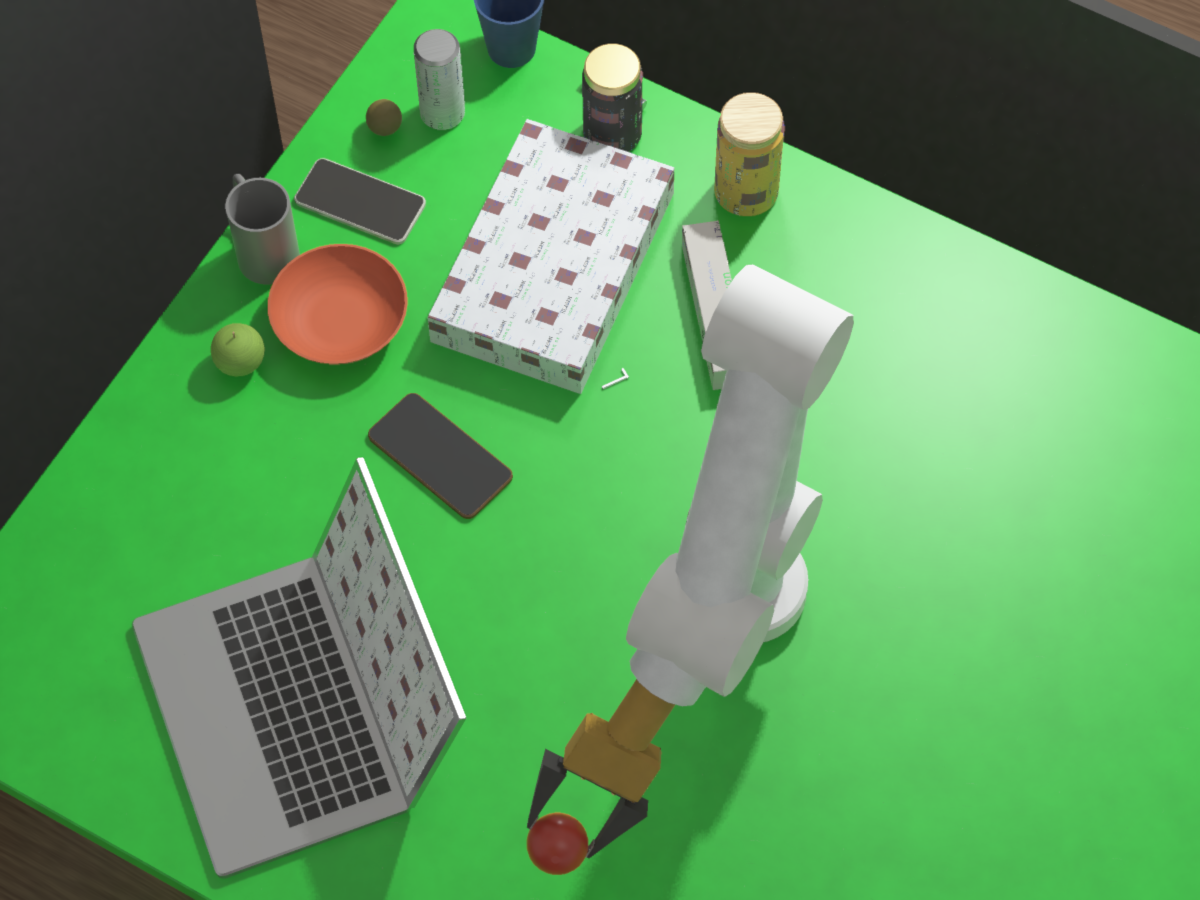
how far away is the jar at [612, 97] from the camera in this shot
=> Relative to the camera, the jar at [612, 97] sits at a depth of 3.20 m.
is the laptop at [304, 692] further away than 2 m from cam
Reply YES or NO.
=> YES.
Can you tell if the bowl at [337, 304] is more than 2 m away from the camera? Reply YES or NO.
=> YES.
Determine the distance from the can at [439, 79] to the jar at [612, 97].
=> Measured point to point, the can at [439, 79] and the jar at [612, 97] are 0.20 m apart.
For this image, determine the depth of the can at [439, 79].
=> In camera coordinates, the can at [439, 79] has a depth of 3.23 m.
